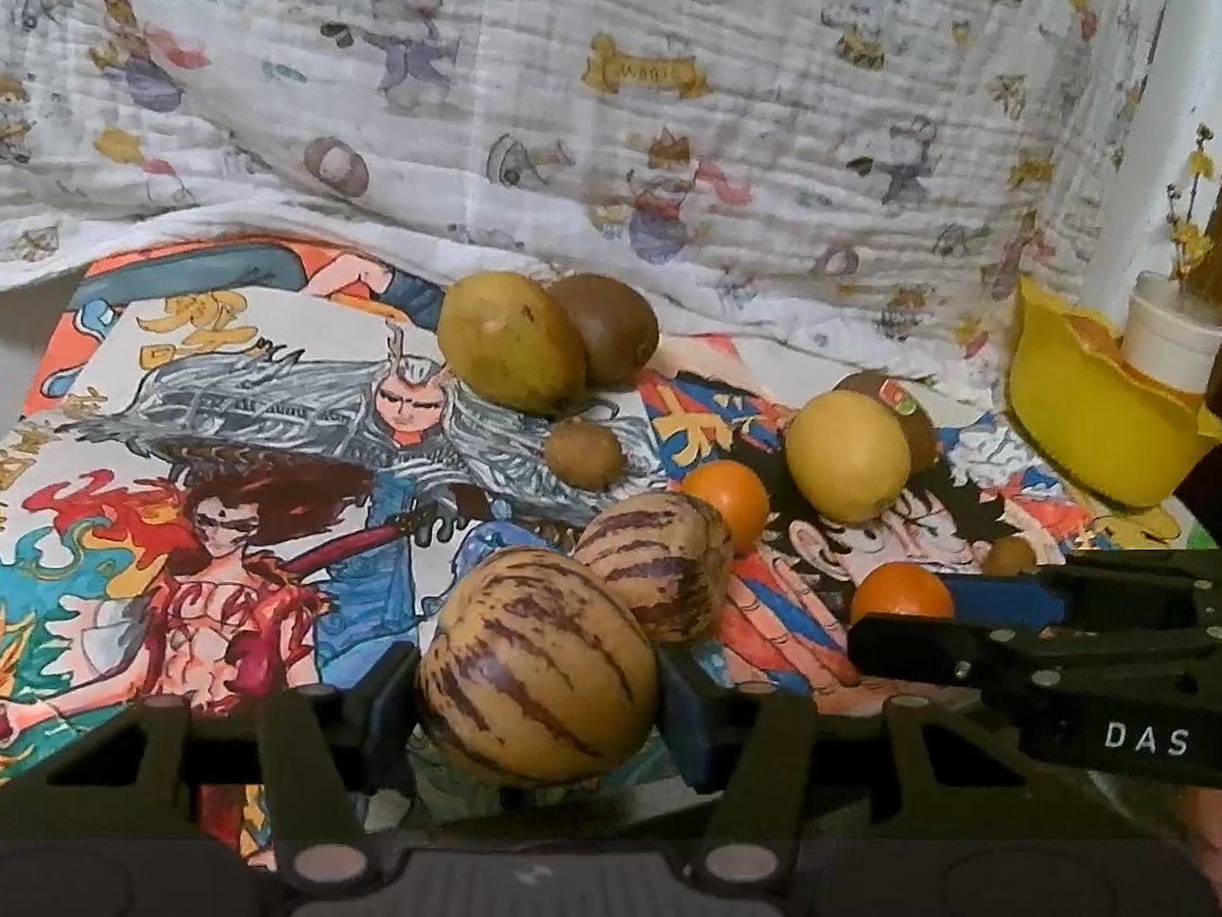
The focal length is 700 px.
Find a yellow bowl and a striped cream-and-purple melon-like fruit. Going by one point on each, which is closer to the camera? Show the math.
Yellow bowl: pixel (1097, 419), depth ~ 36.8 cm
Striped cream-and-purple melon-like fruit: pixel (534, 665), depth ~ 12.4 cm
Comparison: 12.4 < 36.8
Answer: striped cream-and-purple melon-like fruit
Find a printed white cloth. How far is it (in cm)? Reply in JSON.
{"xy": [530, 69], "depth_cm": 31.7}
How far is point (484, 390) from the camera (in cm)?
30.3
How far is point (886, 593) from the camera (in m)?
0.19
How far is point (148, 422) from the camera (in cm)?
23.9
